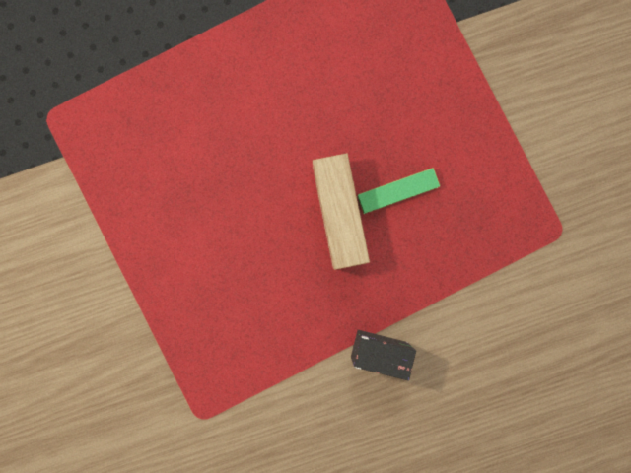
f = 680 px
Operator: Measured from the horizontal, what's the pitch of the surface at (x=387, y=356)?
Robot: 0°
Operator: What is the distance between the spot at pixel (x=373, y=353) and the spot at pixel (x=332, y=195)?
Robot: 0.162 m
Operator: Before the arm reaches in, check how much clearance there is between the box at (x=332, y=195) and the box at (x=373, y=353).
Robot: 0.071 m
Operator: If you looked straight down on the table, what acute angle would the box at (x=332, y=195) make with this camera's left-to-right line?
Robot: 79°
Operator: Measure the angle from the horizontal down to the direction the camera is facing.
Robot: 88°
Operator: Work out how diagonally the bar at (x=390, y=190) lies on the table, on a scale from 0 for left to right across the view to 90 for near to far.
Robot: 20°
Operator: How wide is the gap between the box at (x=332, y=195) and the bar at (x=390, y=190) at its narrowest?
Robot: 0.006 m
